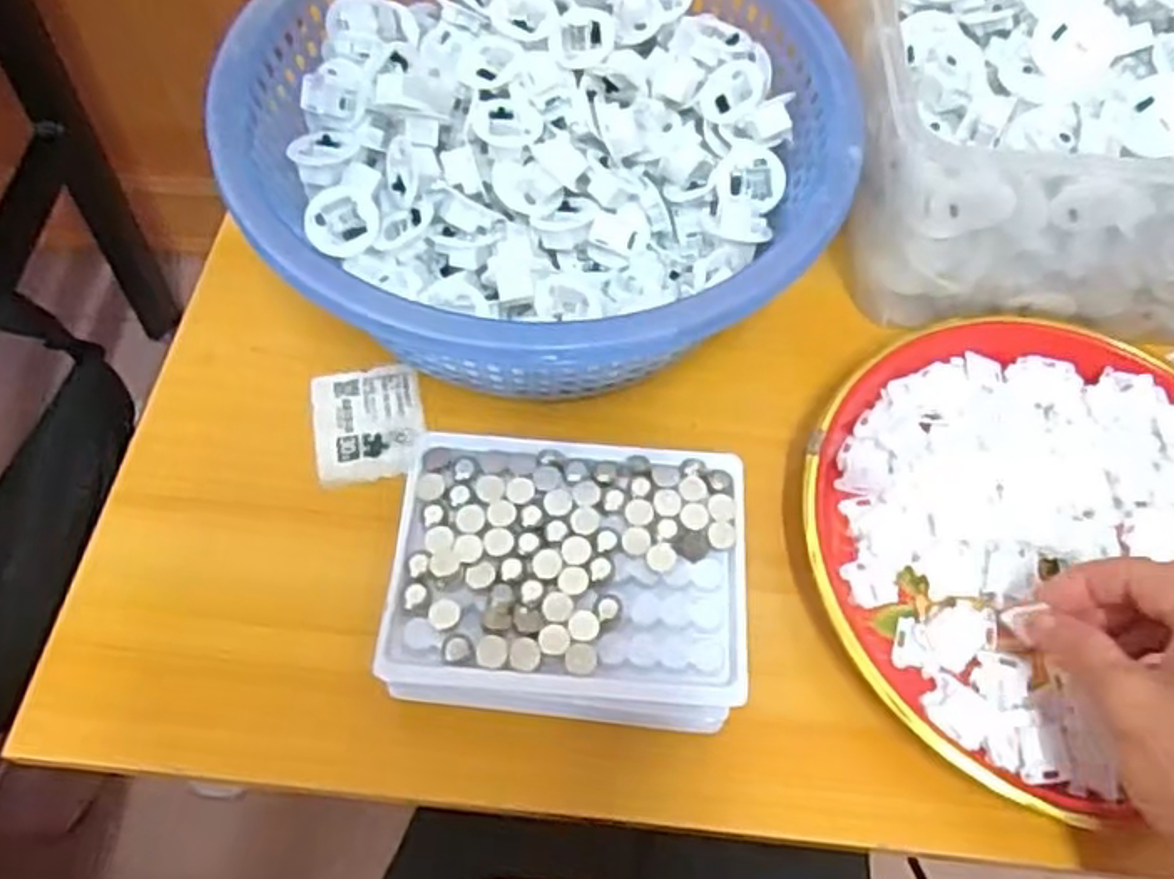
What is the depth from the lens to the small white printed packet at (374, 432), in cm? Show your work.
Opposite edges: (367, 369), (367, 482)
Actual size parallel to the image plane: about 5.2 cm
Size in the image = 482 - 369 = 113 px
Focal length: about 970 px
Distance from the camera = focal length * actual size / size in the image = 970 * 5.2 / 113 = 44.6 cm
